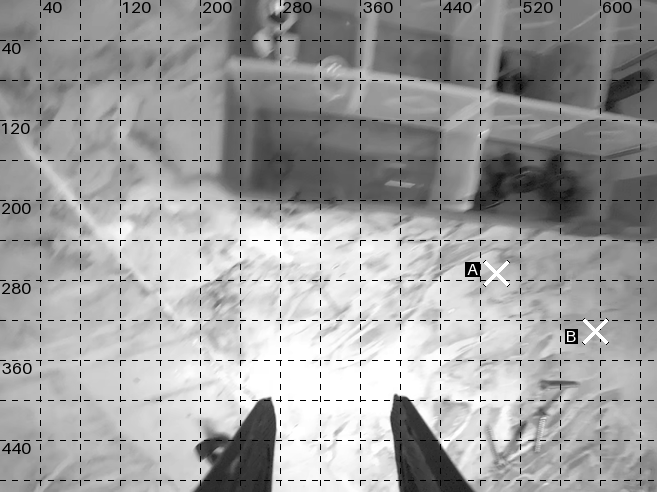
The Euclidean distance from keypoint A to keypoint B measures 4in.
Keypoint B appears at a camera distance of 9in.
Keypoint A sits 9in from the camera.
